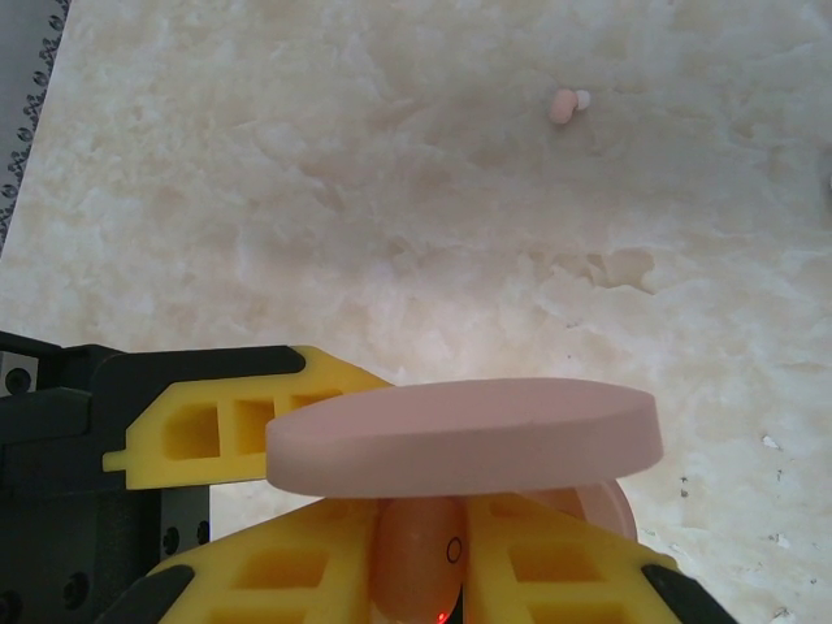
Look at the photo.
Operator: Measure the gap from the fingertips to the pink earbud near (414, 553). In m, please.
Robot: 0.013 metres
